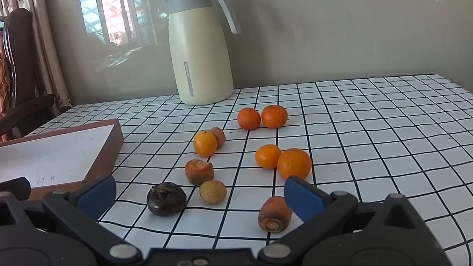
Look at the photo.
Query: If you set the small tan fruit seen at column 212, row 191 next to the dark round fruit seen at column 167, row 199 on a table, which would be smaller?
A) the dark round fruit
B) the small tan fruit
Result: B
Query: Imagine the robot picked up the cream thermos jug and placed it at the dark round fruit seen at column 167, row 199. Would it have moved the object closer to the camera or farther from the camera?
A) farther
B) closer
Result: B
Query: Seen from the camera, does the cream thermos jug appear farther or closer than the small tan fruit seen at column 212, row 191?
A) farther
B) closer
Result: A
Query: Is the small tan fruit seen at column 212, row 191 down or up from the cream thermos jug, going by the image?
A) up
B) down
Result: B
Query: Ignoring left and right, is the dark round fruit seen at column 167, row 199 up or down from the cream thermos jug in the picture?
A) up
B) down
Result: B
